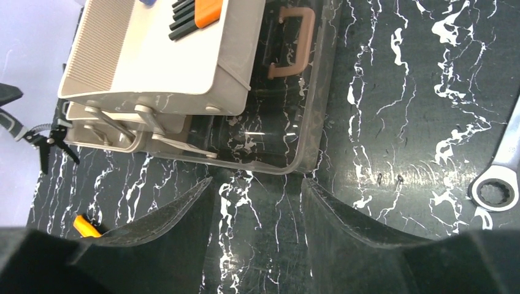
Q: Distance between end-effector fingertips and the wrench in centimeters?
A: 26.6
